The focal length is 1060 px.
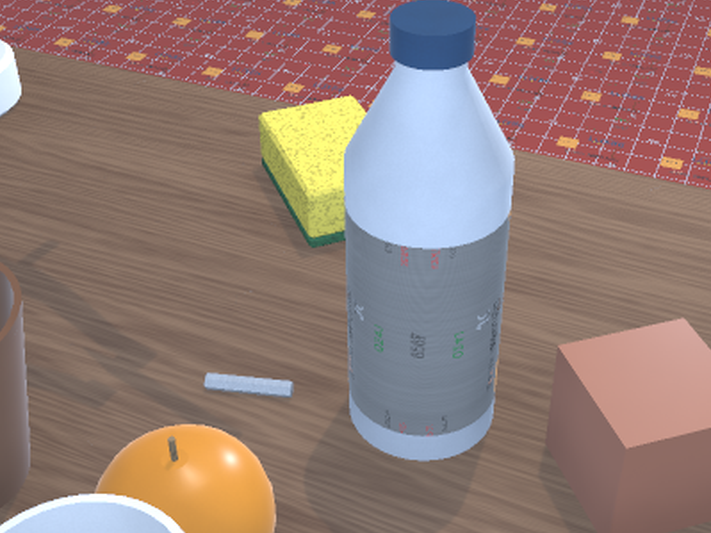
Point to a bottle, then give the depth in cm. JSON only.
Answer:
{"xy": [426, 243], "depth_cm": 38.4}

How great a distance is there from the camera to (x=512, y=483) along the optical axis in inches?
17.54

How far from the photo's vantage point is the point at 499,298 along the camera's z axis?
1.391 feet

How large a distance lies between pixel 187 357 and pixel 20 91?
11.57 inches

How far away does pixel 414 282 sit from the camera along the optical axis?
39.6 cm

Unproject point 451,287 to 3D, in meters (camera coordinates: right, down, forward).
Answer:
(0.036, 0.008, 0.398)

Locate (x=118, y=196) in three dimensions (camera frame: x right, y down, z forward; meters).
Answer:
(-0.138, -0.041, 0.616)

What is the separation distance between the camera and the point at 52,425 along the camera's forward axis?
475 millimetres

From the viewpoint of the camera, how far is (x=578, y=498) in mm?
438

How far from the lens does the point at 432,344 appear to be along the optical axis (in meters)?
0.415

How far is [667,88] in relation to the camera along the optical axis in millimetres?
2282

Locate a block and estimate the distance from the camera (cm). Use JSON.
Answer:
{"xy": [651, 430], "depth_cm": 39.1}

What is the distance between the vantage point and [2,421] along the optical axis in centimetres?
41.2

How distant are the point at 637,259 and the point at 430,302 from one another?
0.202m

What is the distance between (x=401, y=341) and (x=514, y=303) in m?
0.135
